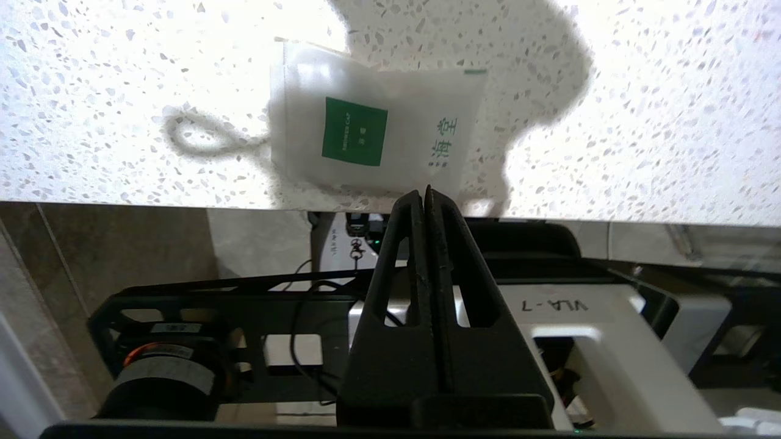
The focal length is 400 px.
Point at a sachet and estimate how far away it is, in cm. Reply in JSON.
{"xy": [376, 130], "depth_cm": 17.8}
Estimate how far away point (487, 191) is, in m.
0.222
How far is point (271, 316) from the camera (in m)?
0.360
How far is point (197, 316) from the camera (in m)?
0.356
